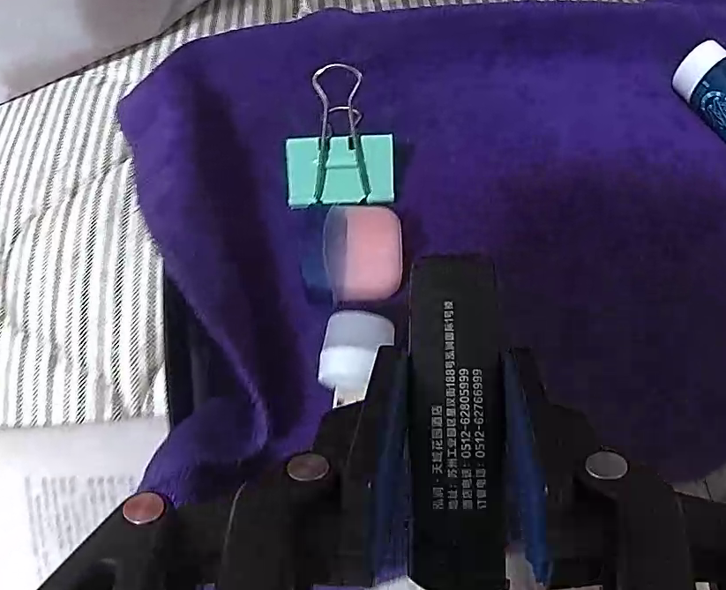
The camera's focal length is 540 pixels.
With the pink capsule @ (361, 261) set to zero depth, the purple towel @ (577, 160) sits at 3.7 cm.
The point at (290, 345) is at a depth of 18.9 cm.
The range from the camera to the point at (531, 169) is 21.9 cm.
The distance from the purple towel @ (577, 160) to the point at (290, 345) is 14.6 cm.
The distance of the green binder clip @ (340, 164) from the pink capsule @ (361, 261) is about 4.5 cm.
The z-distance from the camera to the green binder clip @ (340, 164) is 20.5 cm.
